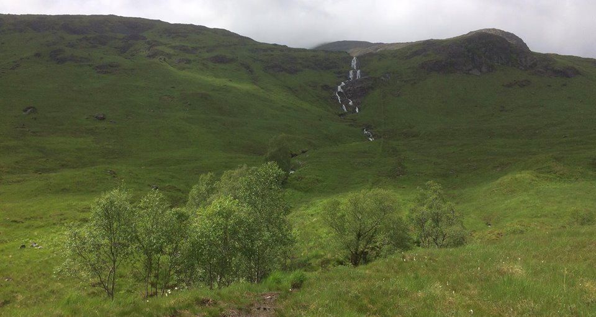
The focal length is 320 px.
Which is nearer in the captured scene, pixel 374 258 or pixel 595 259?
pixel 595 259

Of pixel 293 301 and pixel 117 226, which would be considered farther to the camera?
pixel 117 226

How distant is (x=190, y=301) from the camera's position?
14578mm

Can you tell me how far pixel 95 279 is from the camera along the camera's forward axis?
139 feet

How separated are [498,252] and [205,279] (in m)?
29.2

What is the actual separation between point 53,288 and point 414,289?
46008 millimetres

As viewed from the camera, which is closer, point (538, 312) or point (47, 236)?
point (538, 312)

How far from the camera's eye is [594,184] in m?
73.0

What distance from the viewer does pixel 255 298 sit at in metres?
16.0

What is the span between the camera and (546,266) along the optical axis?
16016 mm

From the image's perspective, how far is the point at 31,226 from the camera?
6156 centimetres

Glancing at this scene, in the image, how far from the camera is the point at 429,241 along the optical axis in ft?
147

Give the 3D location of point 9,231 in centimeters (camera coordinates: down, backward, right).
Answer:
(1323, -5806, -5262)

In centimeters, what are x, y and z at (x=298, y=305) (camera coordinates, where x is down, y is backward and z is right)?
(654, -1418, 1)

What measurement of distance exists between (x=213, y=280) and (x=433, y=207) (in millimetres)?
31887

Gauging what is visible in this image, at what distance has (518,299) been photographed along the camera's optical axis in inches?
483

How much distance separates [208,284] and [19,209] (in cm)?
6126

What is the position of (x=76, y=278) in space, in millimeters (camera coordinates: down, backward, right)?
(16630, -44031, -30646)

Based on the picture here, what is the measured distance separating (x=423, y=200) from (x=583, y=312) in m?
42.5

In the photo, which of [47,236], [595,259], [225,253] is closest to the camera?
[595,259]

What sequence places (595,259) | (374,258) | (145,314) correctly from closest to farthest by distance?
(145,314) → (595,259) → (374,258)

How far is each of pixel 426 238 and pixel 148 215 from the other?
36098mm

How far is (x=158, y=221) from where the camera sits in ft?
103
